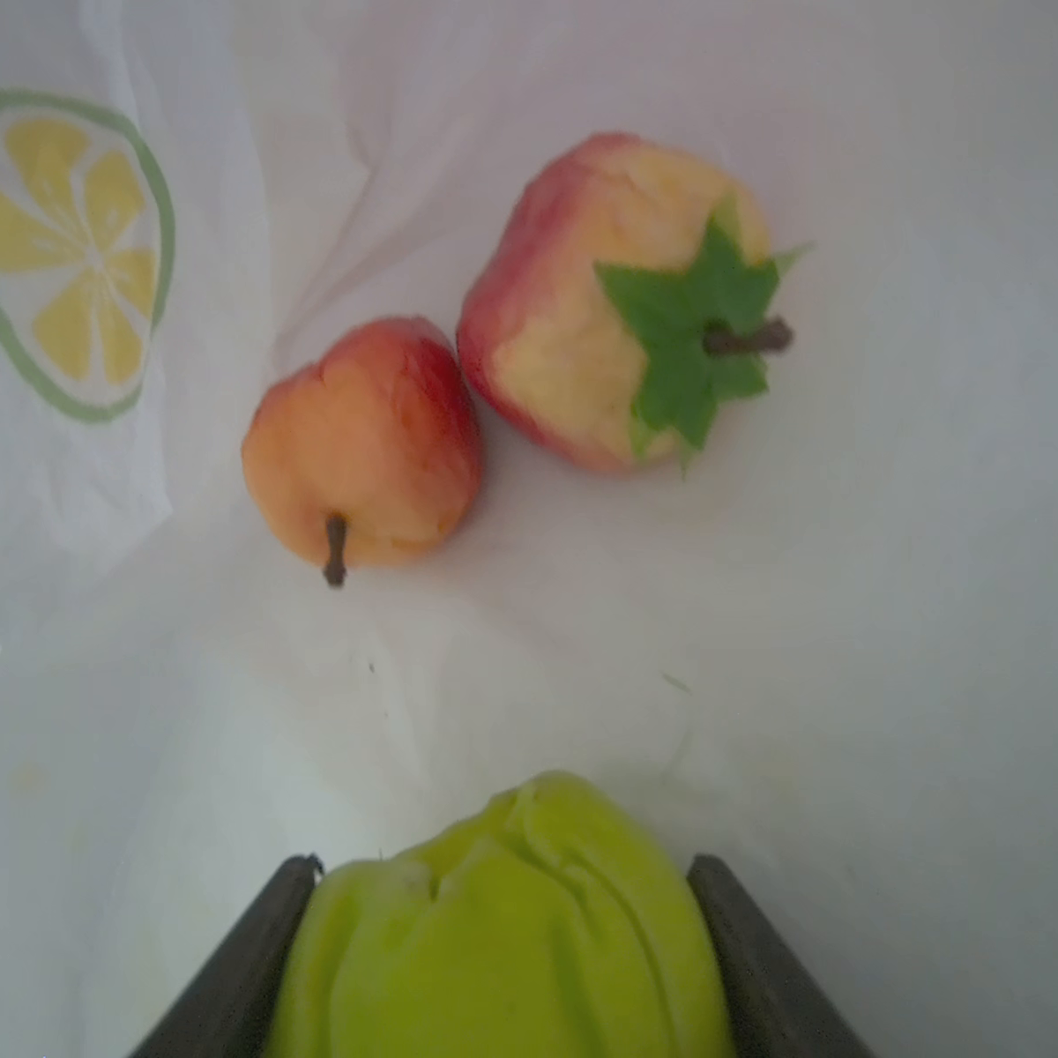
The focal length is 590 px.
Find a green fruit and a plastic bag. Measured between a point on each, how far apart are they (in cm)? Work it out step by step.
Green fruit: pixel (517, 942), depth ≈ 6.7 cm
Plastic bag: pixel (1017, 428), depth ≈ 9.3 cm
Offset in the image plane ≈ 10.0 cm
Depth offset = 9.3 − 6.7 = 2.6 cm
Straight-line distance = √(offset in the image plane² + depth offset²) = √(10.0² + 2.6²) = 10.3 cm
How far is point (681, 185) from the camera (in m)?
0.107
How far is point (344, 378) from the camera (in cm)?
12.8
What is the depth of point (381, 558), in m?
0.145
